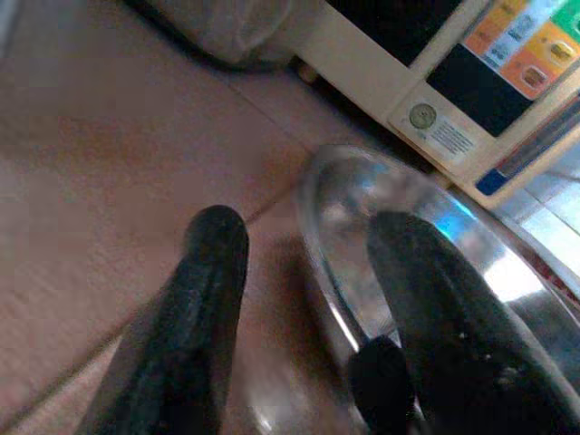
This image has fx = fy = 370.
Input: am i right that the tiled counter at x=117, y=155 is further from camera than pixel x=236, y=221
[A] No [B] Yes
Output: B
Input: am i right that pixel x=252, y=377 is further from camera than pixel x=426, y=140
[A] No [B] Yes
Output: A
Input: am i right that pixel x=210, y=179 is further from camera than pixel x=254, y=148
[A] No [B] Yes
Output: A
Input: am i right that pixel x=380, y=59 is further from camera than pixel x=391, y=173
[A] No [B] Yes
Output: B
